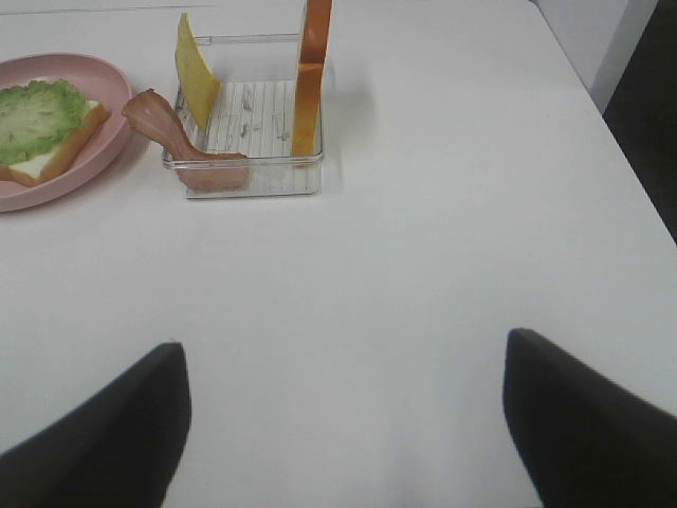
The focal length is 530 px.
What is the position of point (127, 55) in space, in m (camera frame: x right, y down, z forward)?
(-0.237, -0.201, 0.599)

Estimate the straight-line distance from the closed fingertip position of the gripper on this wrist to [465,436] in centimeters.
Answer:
24.7

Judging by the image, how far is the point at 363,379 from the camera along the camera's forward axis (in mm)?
358

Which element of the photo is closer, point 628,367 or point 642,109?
point 628,367

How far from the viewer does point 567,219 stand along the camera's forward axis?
44.6 cm

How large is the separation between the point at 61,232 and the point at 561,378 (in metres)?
0.439

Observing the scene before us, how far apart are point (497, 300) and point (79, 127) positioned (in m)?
0.396

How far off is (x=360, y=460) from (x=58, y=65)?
0.491 metres

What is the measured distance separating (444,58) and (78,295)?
44.0 cm

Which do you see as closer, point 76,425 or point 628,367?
point 76,425

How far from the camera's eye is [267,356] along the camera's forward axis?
1.211 ft

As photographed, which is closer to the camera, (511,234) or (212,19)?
(511,234)

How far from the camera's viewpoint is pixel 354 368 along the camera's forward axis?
14.29 inches

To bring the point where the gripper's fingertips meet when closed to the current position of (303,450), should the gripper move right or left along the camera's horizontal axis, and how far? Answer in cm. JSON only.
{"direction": "left", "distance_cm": 2.3}

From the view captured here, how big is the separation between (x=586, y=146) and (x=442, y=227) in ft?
0.579

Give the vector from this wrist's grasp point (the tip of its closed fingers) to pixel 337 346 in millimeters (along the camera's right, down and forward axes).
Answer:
(-1, 47, 253)

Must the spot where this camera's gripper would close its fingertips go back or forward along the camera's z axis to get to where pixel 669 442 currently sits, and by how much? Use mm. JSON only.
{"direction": "back", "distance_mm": 47}

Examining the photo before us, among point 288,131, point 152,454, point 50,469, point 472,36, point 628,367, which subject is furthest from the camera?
point 472,36

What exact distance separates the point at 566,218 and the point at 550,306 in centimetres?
9.2

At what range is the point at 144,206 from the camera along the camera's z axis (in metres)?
0.458

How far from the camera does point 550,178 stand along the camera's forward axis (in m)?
0.477

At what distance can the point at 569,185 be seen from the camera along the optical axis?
0.470 m

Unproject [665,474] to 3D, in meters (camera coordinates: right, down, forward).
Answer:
(0.041, 0.030, 0.066)

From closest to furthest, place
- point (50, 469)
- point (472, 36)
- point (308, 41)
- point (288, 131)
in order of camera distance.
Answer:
point (50, 469)
point (308, 41)
point (288, 131)
point (472, 36)

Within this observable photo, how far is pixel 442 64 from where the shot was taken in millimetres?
587

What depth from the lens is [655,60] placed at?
66.62 inches

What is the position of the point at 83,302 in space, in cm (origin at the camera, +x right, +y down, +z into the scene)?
(-19.1, 5.0, 39.8)
